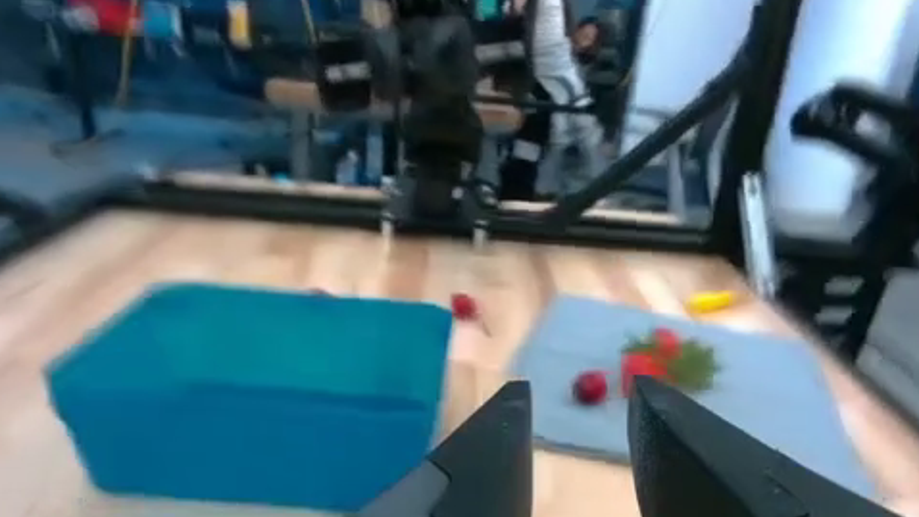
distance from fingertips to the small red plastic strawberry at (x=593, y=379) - 12.9 inches
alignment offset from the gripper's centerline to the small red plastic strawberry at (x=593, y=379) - 1.6 inches right; 5.8 inches down
